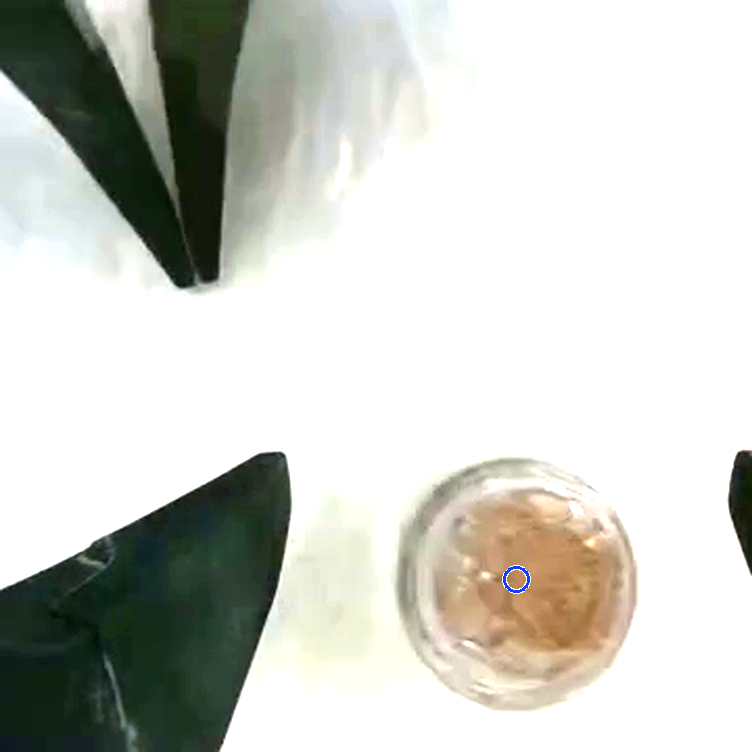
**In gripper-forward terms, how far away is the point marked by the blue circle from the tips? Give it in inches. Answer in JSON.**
{"estimate_in": 1.5}

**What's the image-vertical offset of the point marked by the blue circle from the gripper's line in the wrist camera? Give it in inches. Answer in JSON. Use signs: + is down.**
{"down_in": 1.8}

